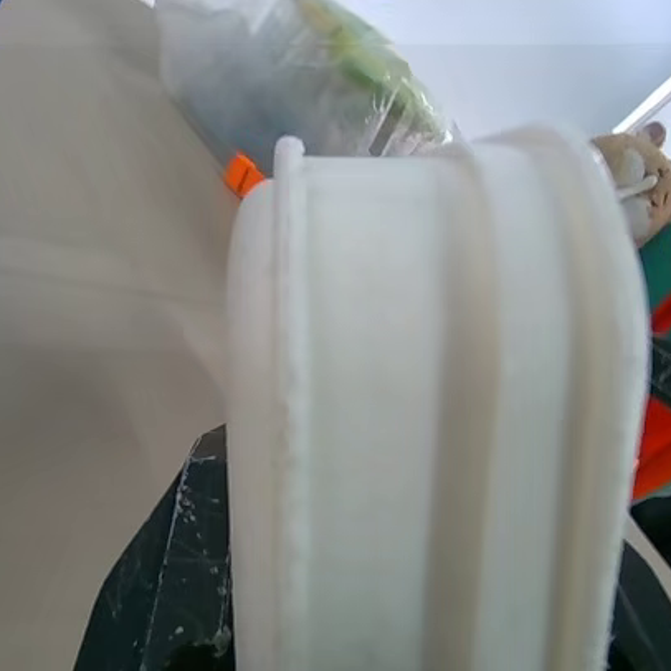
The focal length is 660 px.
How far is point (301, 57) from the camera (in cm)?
45.9
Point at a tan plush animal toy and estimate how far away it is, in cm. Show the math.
Pixel: (647, 179)
Opposite edges: (628, 134), (665, 223)
Apparent size = sqrt((665 - 628)**2 + (223 - 134)**2) = 96 px
Actual size ~ 5.5 cm
Distance = focal length * actual size / apparent size = 660 * 5.5 / 96 = 37.8 cm
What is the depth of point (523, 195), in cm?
6.2
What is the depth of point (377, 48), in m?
0.46
